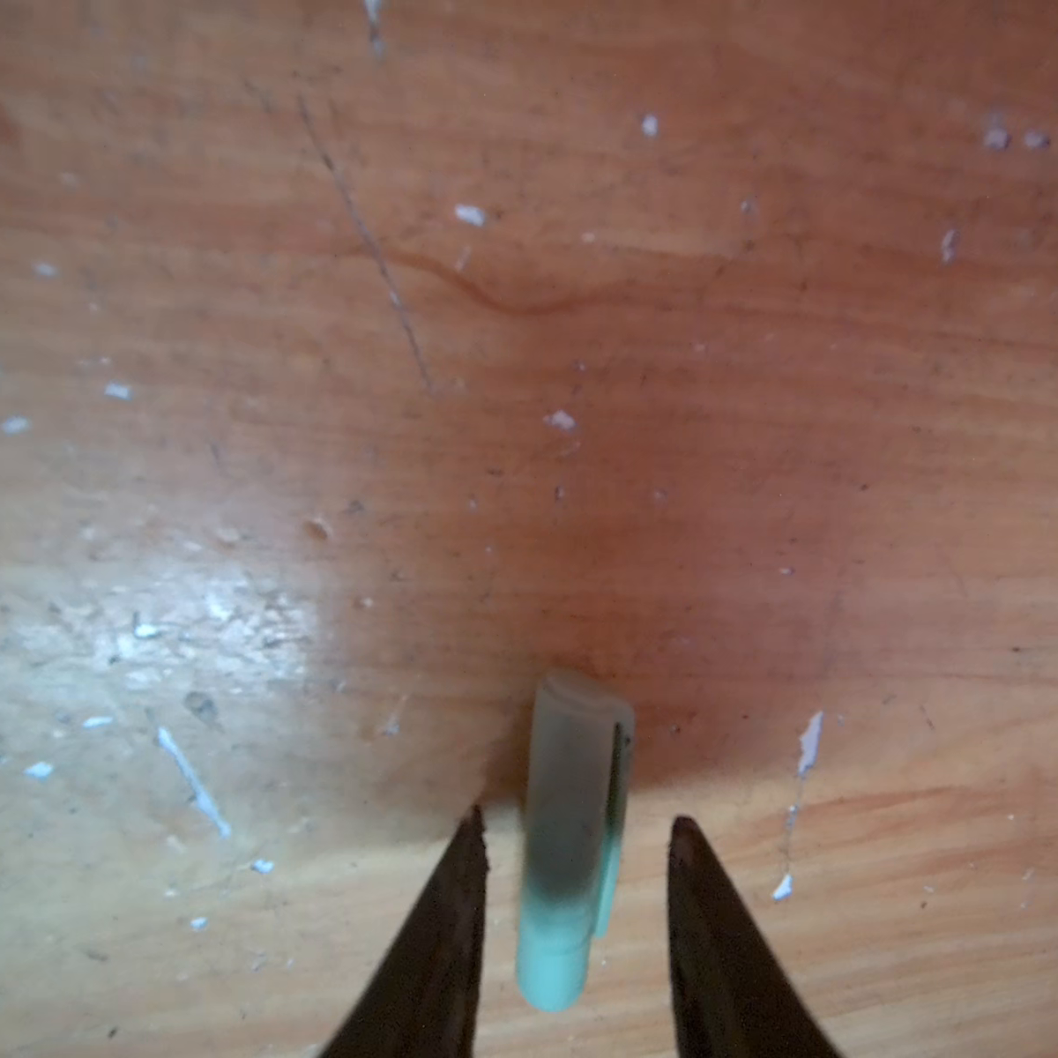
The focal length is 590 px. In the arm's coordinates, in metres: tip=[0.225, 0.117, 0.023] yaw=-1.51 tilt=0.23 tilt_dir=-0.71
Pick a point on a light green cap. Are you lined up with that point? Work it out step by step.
Light green cap: at (572, 825)
Where the gripper would land: (572, 850)
Gap right in the image: about -0.001 m
Gap up in the image: about 0.006 m
Image right, in the arm's axes = (cos(yaw), sin(yaw)) = (cos(-1.51), sin(-1.51)) = (0.061, -0.998)
Image up, in the arm's axes = (-sin(yaw), cos(yaw)) = (0.998, 0.061)
Move = gap right * image right + gap up * image up = -0.001 * (0.061, -0.998) + 0.006 * (0.998, 0.061) = (0.006, 0.001) m
Goal = tip + move = (0.225, 0.117) + (0.006, 0.001) = (0.231, 0.118) m
Length of the move = sqrt(0.006^2 + 0.001^2) = 0.006 m
Lined up (within 0.02 m)? 0.006 < 0.02, so yes
